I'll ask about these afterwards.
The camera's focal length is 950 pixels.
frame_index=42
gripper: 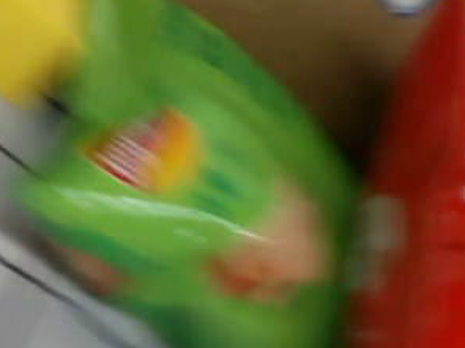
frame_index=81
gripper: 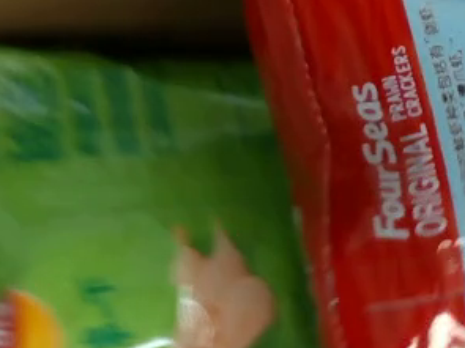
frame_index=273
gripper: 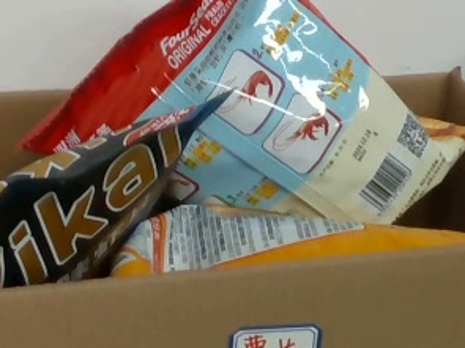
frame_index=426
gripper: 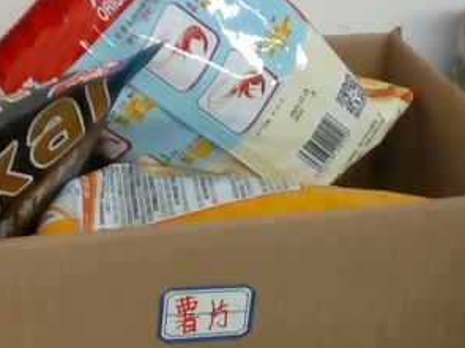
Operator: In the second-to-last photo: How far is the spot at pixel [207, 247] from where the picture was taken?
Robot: ~0.452m
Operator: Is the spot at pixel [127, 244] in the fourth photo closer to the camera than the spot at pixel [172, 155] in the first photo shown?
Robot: no
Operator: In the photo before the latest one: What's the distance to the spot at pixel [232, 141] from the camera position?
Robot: ~0.468m
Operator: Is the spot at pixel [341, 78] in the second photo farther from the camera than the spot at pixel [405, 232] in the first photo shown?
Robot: no
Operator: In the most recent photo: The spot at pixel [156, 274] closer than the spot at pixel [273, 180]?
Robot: yes
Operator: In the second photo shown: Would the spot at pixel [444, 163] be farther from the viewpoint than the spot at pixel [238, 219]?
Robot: no
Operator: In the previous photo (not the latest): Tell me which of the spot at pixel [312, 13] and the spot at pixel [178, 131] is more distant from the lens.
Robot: the spot at pixel [312, 13]
